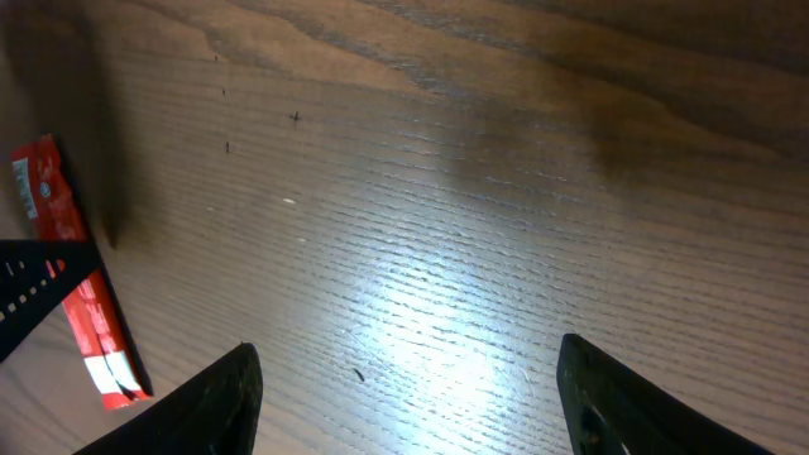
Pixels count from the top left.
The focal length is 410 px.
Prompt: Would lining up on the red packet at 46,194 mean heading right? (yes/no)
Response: no

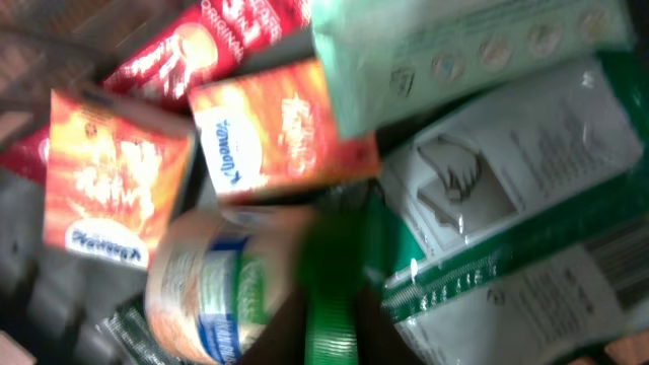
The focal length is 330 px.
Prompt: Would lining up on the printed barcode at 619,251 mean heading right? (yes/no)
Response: yes

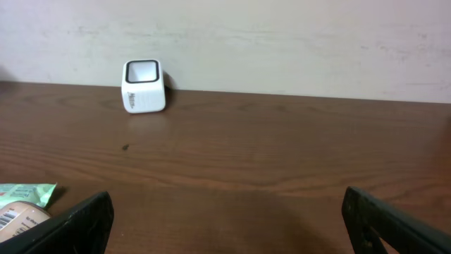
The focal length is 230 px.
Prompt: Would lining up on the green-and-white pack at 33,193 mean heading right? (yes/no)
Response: no

